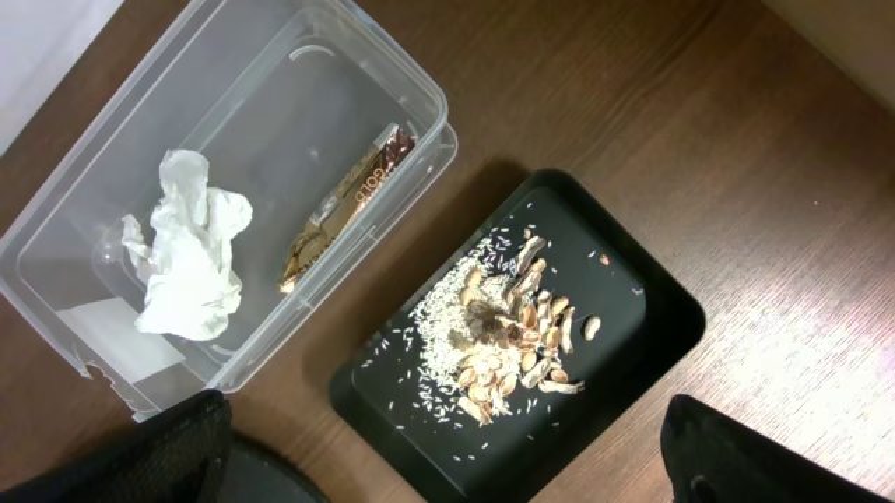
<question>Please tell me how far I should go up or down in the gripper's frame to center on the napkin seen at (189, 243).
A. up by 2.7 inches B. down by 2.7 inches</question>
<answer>B.</answer>
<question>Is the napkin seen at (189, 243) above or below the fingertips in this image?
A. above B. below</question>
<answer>A.</answer>
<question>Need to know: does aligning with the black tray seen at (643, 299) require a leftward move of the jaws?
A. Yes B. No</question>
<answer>B.</answer>
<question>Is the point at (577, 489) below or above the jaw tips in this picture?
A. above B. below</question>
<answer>B.</answer>
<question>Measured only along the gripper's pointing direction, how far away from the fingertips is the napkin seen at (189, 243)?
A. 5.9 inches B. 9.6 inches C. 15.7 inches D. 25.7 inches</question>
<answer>B.</answer>
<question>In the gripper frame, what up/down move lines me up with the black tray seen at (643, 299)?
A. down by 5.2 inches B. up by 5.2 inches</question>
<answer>A.</answer>
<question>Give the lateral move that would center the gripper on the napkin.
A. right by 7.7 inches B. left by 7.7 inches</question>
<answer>B.</answer>
